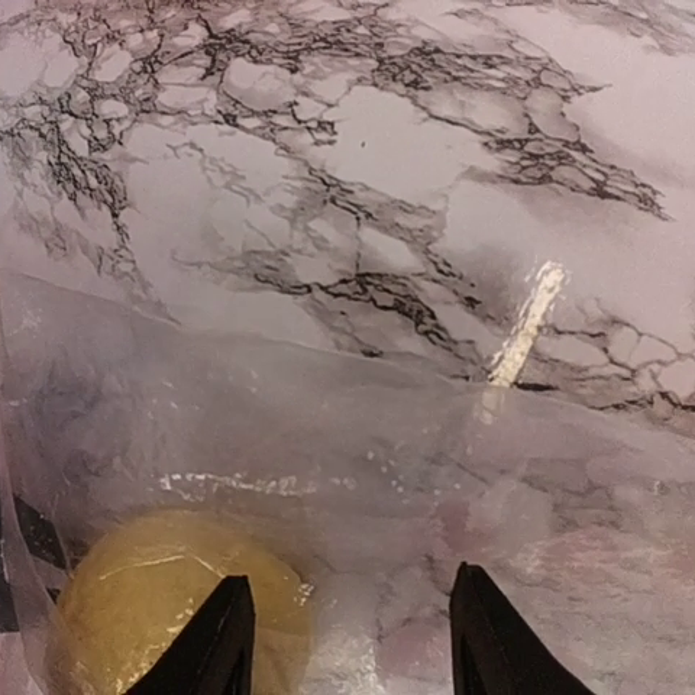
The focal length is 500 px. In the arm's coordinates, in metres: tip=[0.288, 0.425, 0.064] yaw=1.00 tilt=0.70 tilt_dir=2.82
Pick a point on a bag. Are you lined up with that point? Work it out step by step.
Bag: pixel (656, 558)
Where the gripper would land if lowered straight down: (383, 547)
Offset right in the image ≈ 0.087 m
Offset up in the image ≈ -0.010 m
Image right, in the arm's axes = (cos(yaw), sin(yaw)) = (cos(1.00), sin(1.00)) = (0.540, 0.841)
Image up, in the arm's axes = (-sin(yaw), cos(yaw)) = (-0.841, 0.540)
Move = offset right × image right + offset up × image up = 0.087 × (0.540, 0.841) + (-0.010) × (-0.841, 0.540) = (0.055, 0.068) m
Target = tip + move = (0.288, 0.425) + (0.055, 0.068) = (0.343, 0.493) m
Distance to move = √(0.055² + 0.068²) = 0.087 m
Lined up (within 0.02 m)? 0.087 ≥ 0.02, so no
